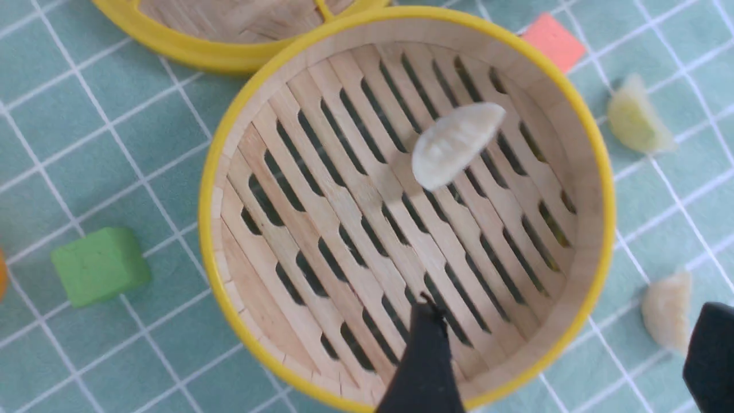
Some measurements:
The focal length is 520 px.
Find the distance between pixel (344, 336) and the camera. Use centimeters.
30.8 cm
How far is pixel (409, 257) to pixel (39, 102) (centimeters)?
24.3 cm
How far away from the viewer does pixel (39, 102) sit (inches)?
12.4 in
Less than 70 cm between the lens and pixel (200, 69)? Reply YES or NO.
YES
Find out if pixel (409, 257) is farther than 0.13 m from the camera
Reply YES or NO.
YES
